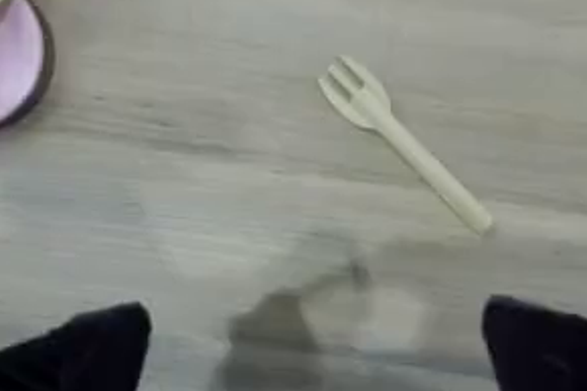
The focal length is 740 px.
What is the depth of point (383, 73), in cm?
37.1
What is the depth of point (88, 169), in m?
0.377
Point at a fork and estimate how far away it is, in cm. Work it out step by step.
Position in the image: (353, 90)
Edges: (329, 67), (489, 227)
Size in the image = sqrt((489 - 329)^2 + (227 - 67)^2) = 226 px
True size ≈ 11.2 cm
Distance from the camera = focal length * true size / size in the image = 740 * 11.2 / 226 = 36.7 cm
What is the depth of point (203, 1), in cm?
37.5
